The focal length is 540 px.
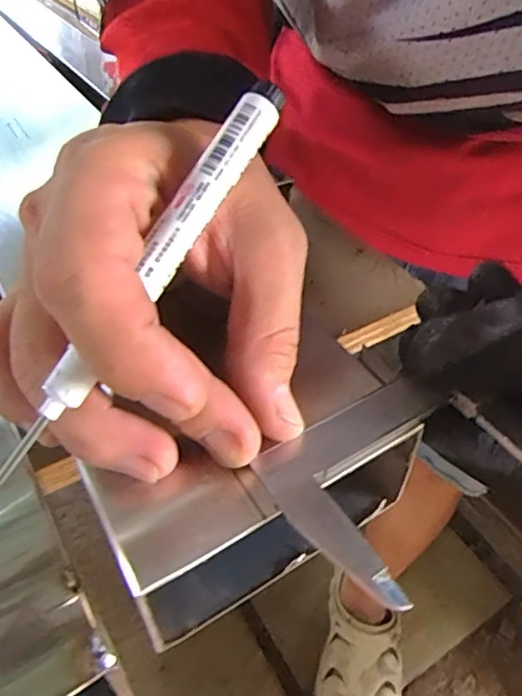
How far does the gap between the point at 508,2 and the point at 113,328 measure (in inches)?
8.36

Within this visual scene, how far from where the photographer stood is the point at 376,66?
0.919ft

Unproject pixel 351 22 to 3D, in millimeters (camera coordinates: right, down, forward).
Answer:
(46, -165, 270)

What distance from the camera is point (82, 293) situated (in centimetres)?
11.4

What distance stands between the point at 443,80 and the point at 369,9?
50mm

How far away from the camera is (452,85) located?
272 mm

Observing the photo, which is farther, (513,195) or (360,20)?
(513,195)

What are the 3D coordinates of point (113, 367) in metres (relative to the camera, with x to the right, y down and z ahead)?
(-0.033, 0.004, 0.118)

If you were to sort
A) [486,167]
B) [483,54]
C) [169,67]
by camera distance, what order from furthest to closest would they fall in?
1. [486,167]
2. [483,54]
3. [169,67]

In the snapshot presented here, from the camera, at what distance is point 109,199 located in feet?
0.411

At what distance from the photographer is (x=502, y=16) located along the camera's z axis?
0.222 m

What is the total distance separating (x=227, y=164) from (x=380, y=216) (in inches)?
9.74

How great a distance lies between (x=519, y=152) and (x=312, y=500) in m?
0.305

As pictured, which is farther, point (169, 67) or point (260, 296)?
point (169, 67)

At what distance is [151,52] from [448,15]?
12.8 centimetres

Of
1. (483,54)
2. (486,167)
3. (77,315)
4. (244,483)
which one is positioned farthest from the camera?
(486,167)

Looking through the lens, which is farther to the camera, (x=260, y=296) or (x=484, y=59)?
(x=484, y=59)

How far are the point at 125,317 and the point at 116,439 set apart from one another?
0.046m

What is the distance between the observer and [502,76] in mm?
256

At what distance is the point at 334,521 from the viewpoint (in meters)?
0.149

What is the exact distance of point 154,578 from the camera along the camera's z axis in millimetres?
140

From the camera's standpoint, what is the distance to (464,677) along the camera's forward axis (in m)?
0.908

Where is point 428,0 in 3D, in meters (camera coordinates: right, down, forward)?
(0.072, -0.151, 0.232)
